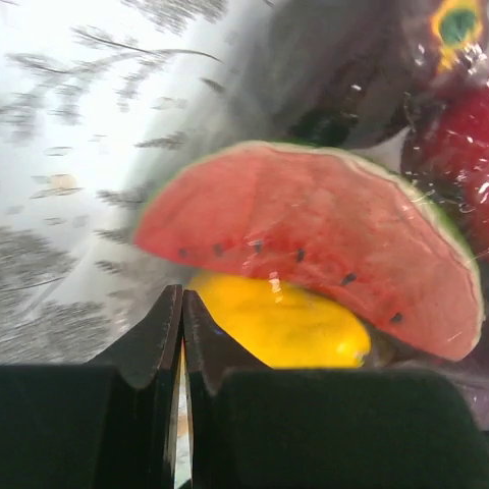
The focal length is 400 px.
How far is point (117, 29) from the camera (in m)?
0.163
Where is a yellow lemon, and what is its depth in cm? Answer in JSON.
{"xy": [291, 328], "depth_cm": 16.9}
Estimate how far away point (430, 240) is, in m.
0.147
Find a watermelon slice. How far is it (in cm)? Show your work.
Location: (319, 219)
Endpoints: (176, 177), (479, 284)
Size in the image = √((479 - 176)² + (284 - 177)²) = 321 px
True size ≈ 12.4 cm
Distance = focal length × true size / size in the image = 400 × 12.4 / 321 = 15.5 cm
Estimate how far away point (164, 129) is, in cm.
18.8
